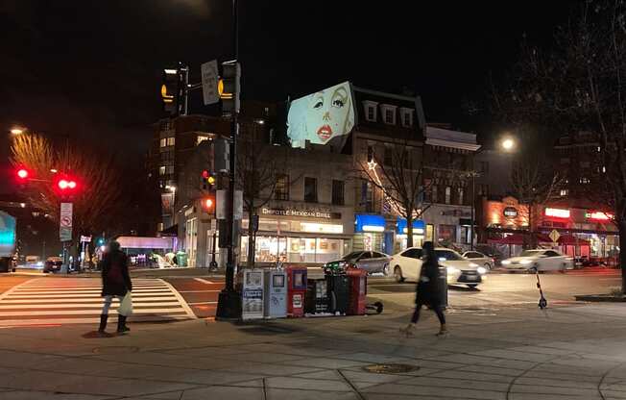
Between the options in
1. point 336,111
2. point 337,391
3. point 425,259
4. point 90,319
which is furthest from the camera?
point 336,111

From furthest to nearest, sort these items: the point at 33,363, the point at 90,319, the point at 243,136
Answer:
the point at 243,136, the point at 90,319, the point at 33,363

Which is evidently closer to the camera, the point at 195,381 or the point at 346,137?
the point at 195,381

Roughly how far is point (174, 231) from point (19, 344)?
43.8 metres

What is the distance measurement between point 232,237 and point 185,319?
7.94 ft

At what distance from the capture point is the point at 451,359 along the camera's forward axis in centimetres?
932

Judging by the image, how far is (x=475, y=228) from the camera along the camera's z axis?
2190 inches

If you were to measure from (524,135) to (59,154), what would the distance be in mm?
31725

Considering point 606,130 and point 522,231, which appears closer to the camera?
point 606,130

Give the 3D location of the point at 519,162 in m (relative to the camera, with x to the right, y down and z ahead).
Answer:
(20.31, -3.72, 58.22)

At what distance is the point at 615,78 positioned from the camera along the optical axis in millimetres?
20000

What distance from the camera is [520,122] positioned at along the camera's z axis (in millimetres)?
21469

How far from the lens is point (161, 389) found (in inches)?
278

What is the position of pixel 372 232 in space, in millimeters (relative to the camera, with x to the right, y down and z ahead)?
(4697, 2559, 47188)

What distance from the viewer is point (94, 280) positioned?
26.6 metres

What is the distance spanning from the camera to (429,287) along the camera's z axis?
11.8m

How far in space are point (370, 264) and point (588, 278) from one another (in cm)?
1195

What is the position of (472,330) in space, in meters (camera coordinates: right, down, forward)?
(3.44, 2.80, 12.75)

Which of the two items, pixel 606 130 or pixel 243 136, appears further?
pixel 243 136

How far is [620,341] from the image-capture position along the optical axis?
1148cm

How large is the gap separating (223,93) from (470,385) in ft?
30.0

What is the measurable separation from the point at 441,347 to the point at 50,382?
631 centimetres

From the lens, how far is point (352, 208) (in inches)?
1825
